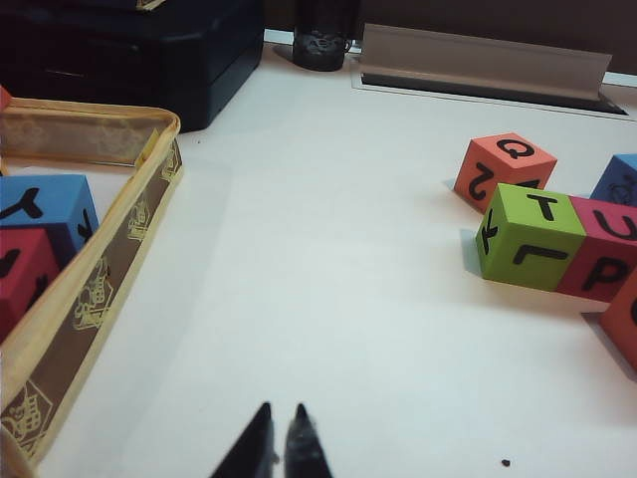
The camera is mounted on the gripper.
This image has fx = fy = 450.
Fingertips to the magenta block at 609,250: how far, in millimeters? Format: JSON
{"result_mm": 273}
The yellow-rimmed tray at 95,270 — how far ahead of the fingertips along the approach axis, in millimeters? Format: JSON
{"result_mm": 129}
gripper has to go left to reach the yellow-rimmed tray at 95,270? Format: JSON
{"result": true}
